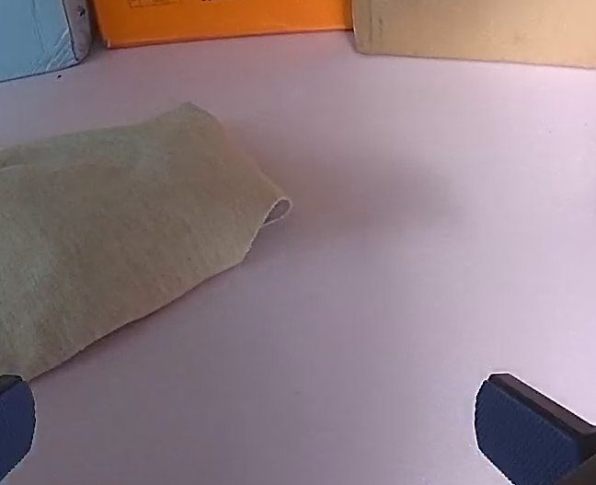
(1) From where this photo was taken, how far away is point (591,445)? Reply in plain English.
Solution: The distance between the camera and point (591,445) comes out to 8.9 cm.
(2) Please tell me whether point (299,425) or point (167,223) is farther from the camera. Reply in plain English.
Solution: Of the two, point (299,425) and point (167,223), the farther is point (167,223).
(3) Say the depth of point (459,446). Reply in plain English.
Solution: In this image, the depth of point (459,446) is roughly 21.0 cm.
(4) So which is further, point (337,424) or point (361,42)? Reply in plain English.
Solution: Between point (361,42) and point (337,424), the one that lies farther from the camera is point (361,42).
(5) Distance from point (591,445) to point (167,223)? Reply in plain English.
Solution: Going straight from point (167,223) to point (591,445) covers 23.6 cm.
